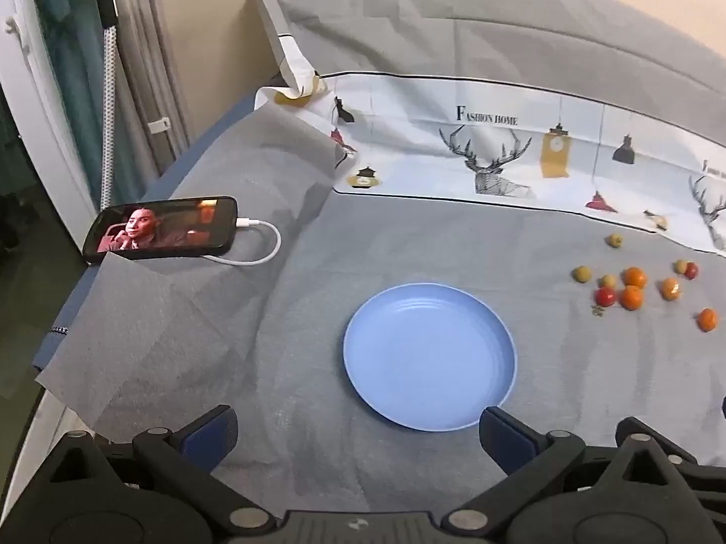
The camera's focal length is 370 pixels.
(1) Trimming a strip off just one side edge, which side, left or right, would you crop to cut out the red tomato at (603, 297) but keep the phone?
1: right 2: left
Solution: 1
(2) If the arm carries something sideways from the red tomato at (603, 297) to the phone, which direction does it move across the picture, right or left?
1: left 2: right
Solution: 1
